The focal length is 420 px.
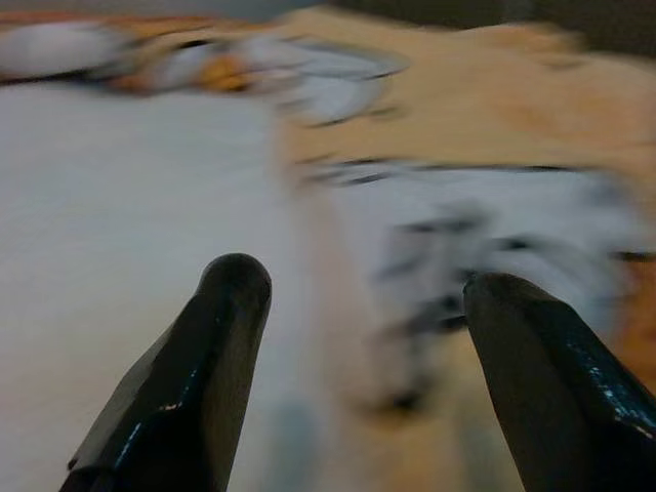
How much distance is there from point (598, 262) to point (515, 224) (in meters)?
0.04

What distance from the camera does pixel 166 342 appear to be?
0.07 metres

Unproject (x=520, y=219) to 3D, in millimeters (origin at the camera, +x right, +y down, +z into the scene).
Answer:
(85, -12, 188)

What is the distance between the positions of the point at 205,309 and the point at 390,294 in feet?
0.28

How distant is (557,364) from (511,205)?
14.4 centimetres

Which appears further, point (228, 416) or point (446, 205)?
point (446, 205)

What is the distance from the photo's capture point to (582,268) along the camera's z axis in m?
0.18

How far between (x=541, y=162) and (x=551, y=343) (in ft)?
0.62

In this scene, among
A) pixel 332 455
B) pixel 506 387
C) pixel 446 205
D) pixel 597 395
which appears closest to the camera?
pixel 597 395

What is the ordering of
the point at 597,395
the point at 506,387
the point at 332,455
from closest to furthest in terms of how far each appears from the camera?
the point at 597,395 < the point at 506,387 < the point at 332,455

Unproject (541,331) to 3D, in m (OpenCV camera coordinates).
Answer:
(0.036, 0.015, 0.071)

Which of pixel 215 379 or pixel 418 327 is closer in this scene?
pixel 215 379

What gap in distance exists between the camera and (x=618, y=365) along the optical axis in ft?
0.21

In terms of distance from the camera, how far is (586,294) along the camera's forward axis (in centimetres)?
17.4

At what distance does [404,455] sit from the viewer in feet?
0.39

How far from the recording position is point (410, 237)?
17.4 centimetres

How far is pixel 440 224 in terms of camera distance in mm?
180

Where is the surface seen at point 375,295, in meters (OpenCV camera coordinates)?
(0.016, 0.017, 0.150)

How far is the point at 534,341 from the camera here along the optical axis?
0.234 feet

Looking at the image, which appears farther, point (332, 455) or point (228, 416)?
point (332, 455)

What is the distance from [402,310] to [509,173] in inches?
4.59

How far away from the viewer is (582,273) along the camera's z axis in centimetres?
18.1

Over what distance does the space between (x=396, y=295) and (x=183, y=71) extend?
0.36 metres
